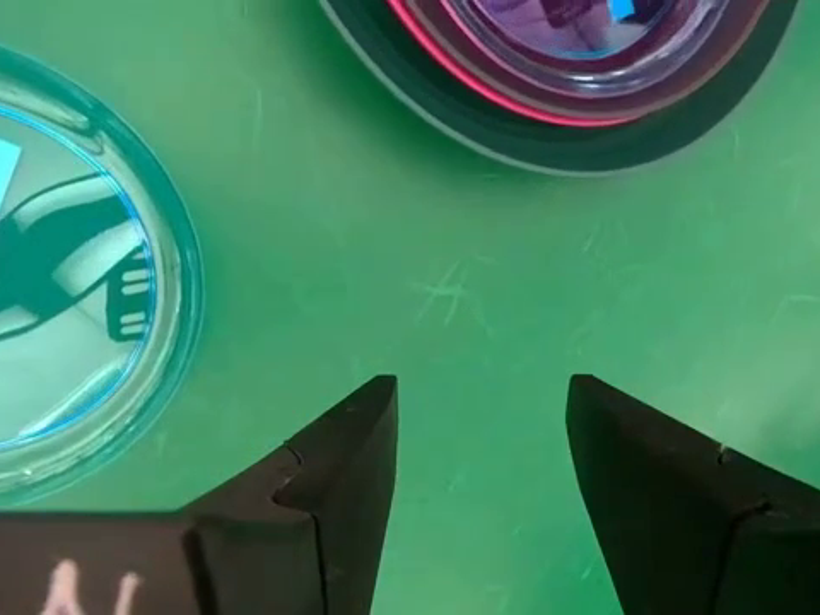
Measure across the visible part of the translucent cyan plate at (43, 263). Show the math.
True size ≈ 14.8 cm
Edge pixels: (41, 67), (41, 480)
Size in the image = 480 − 67 = 413 px
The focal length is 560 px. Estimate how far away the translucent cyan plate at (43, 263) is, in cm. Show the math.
Distance from the camera = focal length × true size / size in the image = 560 × 14.8 / 413 = 20.1 cm
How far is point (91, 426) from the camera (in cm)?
20.7
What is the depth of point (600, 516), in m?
0.092
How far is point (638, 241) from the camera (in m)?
0.285
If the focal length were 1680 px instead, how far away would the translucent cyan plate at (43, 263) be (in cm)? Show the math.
Distance from the camera = focal length × true size / size in the image = 1680 × 14.8 / 413 = 60.2 cm
